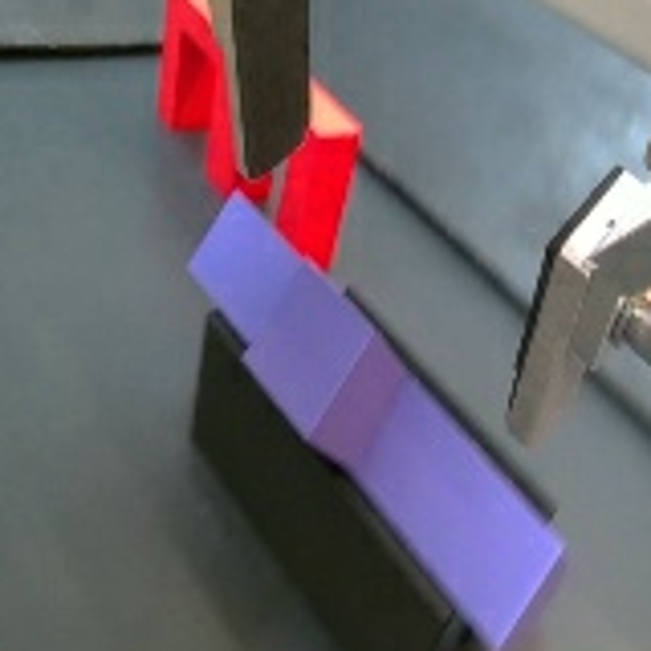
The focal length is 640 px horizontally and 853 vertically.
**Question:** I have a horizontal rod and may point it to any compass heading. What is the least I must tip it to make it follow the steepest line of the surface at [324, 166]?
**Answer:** about 90°

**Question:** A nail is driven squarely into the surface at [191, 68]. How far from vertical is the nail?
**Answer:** about 89°

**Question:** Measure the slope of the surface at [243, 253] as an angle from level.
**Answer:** about 52°

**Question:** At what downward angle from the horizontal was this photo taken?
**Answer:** about 32°

